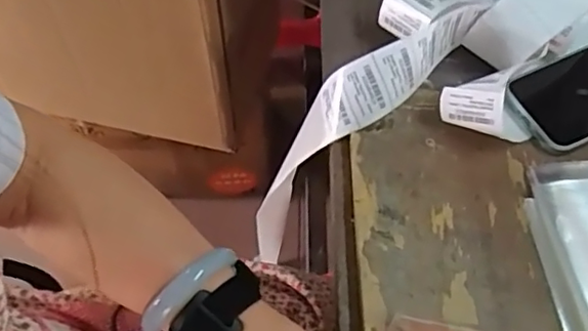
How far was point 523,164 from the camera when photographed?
0.465 metres

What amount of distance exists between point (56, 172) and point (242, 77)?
0.661 metres

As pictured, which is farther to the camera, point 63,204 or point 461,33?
point 461,33

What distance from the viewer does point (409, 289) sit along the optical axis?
41.2cm

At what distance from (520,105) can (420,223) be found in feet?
0.471

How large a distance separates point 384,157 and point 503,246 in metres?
0.111

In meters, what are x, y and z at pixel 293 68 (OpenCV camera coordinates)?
(0.001, -0.238, 1.479)

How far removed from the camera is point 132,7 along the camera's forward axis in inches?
28.91

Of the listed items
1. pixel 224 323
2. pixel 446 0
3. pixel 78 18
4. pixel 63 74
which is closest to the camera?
pixel 224 323

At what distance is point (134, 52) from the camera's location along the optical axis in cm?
80.5

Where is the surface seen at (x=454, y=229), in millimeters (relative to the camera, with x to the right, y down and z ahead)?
(117, 46, 436)

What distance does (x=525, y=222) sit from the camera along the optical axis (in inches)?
17.29

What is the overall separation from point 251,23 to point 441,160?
1.719 ft

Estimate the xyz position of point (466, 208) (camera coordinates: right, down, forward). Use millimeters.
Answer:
(129, 32, 447)

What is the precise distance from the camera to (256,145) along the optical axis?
1133 millimetres

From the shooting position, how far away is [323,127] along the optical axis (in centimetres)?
50.7

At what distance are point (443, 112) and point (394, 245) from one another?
11.6 centimetres

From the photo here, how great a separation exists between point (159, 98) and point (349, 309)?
54.1cm

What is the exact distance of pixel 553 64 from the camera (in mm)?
511

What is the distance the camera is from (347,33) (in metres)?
0.531

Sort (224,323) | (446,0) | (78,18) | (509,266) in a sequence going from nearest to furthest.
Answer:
(224,323)
(509,266)
(446,0)
(78,18)

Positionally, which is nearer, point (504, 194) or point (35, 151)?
point (35, 151)

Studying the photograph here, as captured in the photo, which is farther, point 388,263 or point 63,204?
point 388,263
